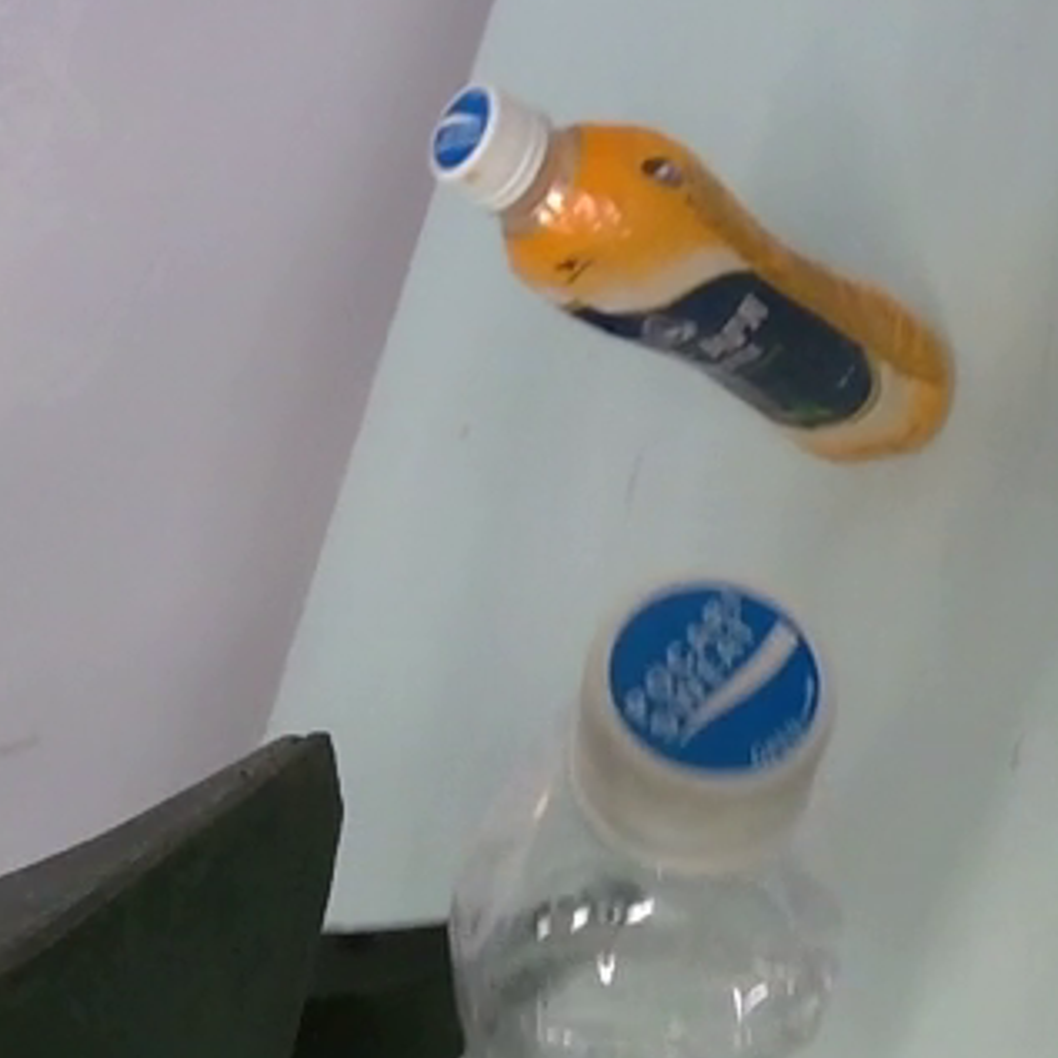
(1) narrower than 57 mm, the blue-topped white cap at pixel <702, 689>?
A. Yes B. No
Solution: A
(2) How wide must the gripper open to fit around the orange bottle at pixel <622, 231>?
A. 88 mm B. 52 mm C. 147 mm D. 31 mm
Solution: B
(3) the depth at the blue-topped white cap at pixel <702, 689>?
A. 611 mm B. 149 mm C. 302 mm
Solution: B
